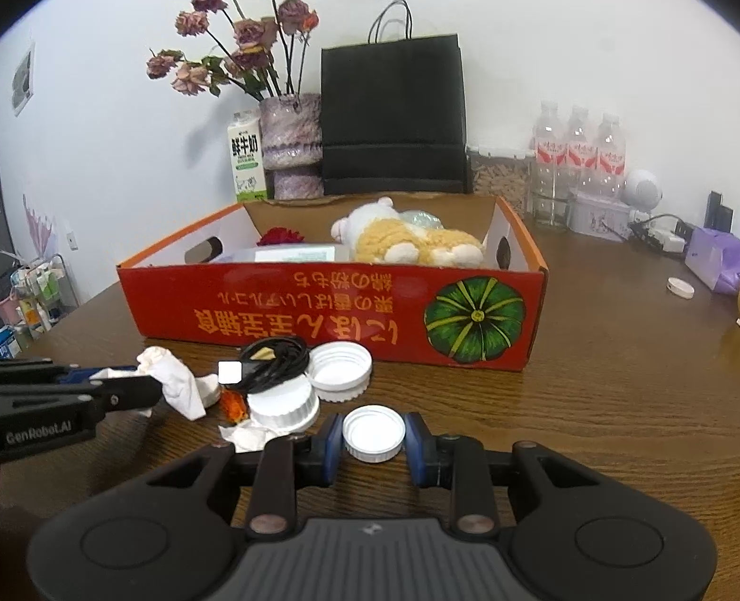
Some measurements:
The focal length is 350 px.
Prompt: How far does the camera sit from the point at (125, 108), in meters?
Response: 0.809 meters

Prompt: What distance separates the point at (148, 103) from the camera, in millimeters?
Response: 785 millimeters

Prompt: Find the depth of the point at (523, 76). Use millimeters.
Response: 529 millimeters

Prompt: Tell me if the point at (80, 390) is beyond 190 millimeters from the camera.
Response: no

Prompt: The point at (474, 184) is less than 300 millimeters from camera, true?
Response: no

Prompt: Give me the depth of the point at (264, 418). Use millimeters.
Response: 173 millimeters

